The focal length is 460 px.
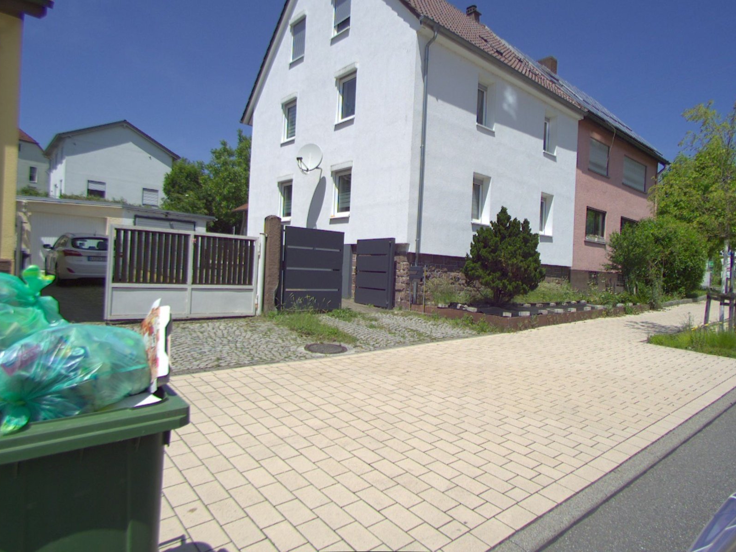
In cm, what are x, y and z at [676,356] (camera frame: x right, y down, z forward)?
(510, 129, 746)

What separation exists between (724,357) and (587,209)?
11331mm

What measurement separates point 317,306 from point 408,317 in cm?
217

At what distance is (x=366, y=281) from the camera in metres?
12.4

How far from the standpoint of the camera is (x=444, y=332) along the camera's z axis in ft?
29.3

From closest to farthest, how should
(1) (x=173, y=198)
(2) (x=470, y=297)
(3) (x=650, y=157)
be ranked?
(2) (x=470, y=297) < (3) (x=650, y=157) < (1) (x=173, y=198)

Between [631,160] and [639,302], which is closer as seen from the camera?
[639,302]

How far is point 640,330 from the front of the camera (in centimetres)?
1014

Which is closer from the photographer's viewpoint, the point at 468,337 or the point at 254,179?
the point at 468,337

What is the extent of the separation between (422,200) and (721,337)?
6829mm

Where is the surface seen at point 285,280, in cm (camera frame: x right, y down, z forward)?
(-170, 8, 949)

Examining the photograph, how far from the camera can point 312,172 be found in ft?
49.0

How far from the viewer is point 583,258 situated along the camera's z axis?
17.9m

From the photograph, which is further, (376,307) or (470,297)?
(470,297)

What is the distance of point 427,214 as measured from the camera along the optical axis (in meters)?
11.9

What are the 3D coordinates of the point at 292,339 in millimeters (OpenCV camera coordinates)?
(-1234, 1004, 7507)

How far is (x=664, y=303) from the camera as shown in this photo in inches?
607

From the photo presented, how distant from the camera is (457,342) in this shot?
25.7 ft

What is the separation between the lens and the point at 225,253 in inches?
341

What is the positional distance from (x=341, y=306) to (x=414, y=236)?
251 centimetres

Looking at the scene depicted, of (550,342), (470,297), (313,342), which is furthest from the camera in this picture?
(470,297)

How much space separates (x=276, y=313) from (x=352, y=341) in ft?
7.36

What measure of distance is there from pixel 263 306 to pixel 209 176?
1022 inches
